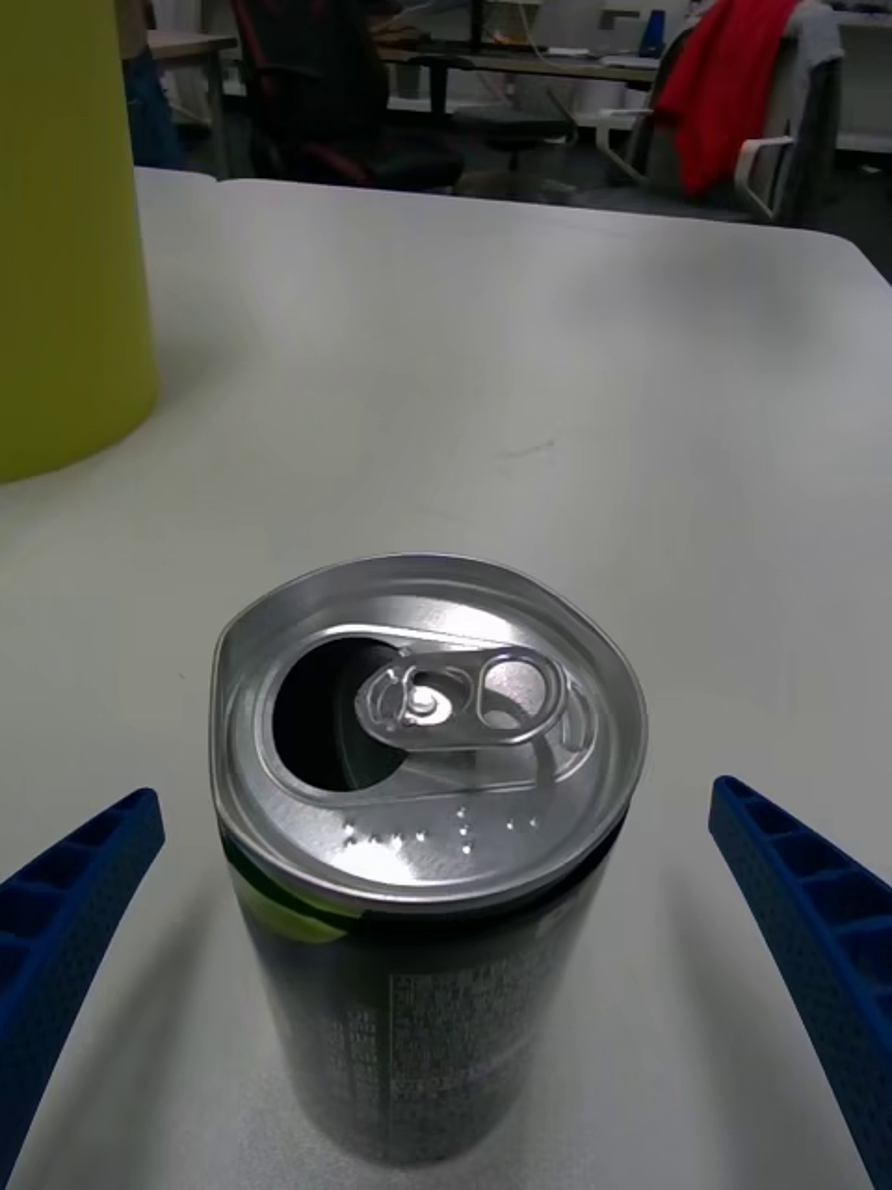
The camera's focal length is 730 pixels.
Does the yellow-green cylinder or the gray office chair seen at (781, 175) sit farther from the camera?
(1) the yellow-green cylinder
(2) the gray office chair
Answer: 2
